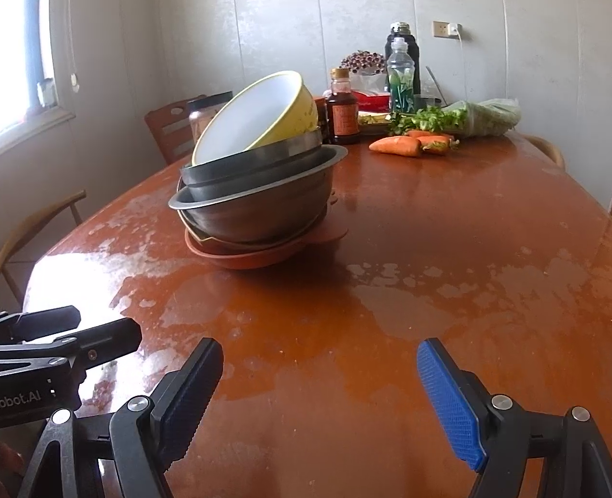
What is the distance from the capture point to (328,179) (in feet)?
0.704

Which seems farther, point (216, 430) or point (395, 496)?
point (216, 430)

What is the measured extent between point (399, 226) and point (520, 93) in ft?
4.020

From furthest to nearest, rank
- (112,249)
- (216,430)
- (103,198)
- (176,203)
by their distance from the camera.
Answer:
(103,198) → (112,249) → (176,203) → (216,430)

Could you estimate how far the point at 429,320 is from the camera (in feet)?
0.577

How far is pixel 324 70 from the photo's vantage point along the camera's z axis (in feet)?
3.745

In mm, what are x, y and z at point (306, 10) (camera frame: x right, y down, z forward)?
(-16, -1036, 990)

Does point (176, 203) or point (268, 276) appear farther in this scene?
point (268, 276)

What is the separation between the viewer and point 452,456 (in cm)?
10.1

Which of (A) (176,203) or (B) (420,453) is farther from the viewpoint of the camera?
(A) (176,203)

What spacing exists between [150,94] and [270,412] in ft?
5.330

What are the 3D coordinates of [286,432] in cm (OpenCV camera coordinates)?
(-1.1, 9.0, 12.8)

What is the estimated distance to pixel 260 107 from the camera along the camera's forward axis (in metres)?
0.244

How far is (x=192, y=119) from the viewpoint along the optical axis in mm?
508

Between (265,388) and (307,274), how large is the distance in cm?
10.2

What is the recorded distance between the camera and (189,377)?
88 mm

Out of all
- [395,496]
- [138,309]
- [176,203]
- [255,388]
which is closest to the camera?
[395,496]

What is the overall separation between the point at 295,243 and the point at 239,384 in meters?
0.106

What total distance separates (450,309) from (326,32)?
129.1cm

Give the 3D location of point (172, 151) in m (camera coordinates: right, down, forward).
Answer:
(-0.581, -0.426, 1.158)

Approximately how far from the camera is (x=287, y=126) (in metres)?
0.189

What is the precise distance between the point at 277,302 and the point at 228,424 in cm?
9.5

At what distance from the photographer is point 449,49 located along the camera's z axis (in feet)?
3.024
